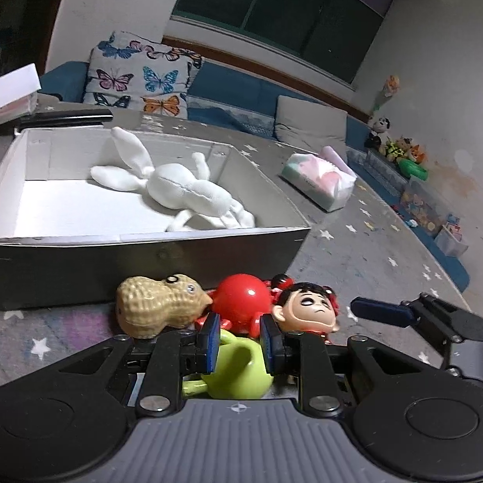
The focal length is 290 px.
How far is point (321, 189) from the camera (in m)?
0.49
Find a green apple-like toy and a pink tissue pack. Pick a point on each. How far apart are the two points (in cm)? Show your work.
Green apple-like toy: at (238, 370), depth ≈ 16.3 cm
Pink tissue pack: at (320, 180), depth ≈ 49.3 cm
Offset across the image ≈ 24.2 cm
Depth offset = 49.3 − 16.3 = 33.0 cm
Straight-line distance = √(offset across the image² + depth offset²) = √(24.2² + 33.0²) = 40.9 cm
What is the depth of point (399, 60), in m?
2.08
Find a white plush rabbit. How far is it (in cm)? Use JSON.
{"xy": [175, 188], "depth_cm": 30.9}
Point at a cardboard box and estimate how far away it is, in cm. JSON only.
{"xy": [144, 256], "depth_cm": 19.8}
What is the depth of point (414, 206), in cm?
177.9
